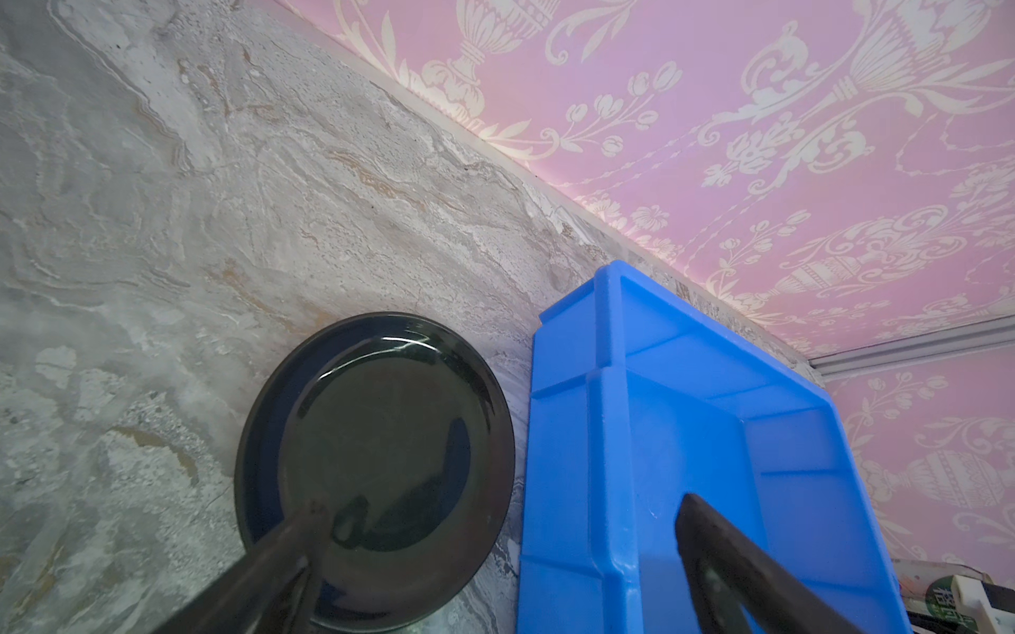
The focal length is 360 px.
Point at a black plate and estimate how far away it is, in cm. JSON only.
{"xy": [379, 440], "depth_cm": 20.5}
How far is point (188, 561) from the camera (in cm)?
15.0
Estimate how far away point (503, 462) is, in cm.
22.9
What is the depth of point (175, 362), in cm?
17.0
